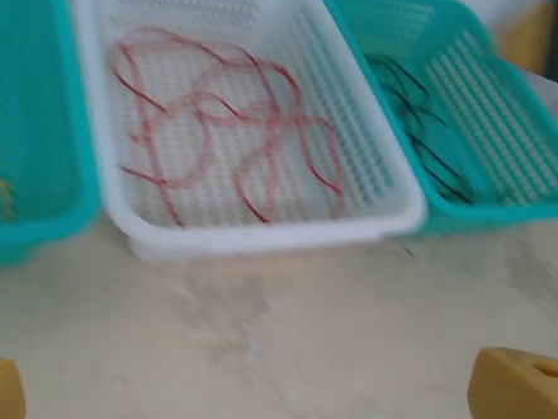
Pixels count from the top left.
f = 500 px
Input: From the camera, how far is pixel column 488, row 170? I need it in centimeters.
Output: 65.5
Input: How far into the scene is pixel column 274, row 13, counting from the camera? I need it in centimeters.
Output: 57.4
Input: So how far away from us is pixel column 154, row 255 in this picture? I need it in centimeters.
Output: 39.2
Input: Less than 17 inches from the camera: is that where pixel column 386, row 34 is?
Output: no
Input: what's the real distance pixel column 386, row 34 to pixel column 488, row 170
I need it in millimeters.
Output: 230
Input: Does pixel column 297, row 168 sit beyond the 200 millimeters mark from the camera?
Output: yes
